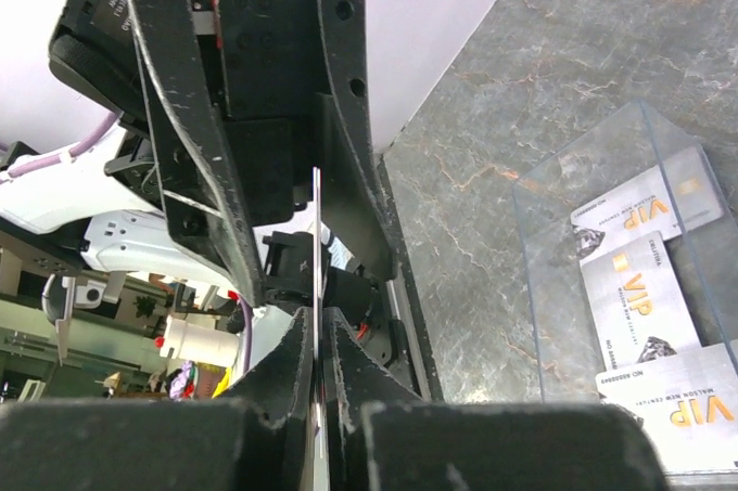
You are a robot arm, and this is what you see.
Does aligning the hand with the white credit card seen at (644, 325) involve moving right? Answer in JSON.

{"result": true}

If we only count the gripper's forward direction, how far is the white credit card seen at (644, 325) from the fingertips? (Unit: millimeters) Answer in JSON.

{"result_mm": 68}

